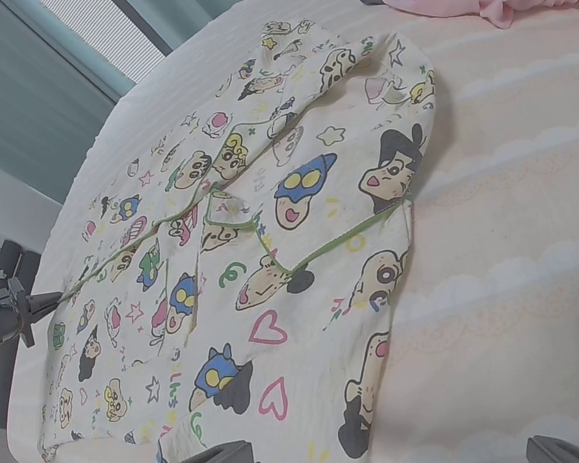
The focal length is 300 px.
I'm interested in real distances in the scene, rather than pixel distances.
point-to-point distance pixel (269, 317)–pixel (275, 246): 0.05 m
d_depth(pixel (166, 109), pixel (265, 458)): 0.52 m
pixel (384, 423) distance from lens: 0.12 m
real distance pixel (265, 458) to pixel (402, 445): 0.08 m
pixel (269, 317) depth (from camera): 0.18 m
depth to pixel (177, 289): 0.27 m
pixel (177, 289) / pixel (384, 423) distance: 0.21 m
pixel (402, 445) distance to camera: 0.11 m
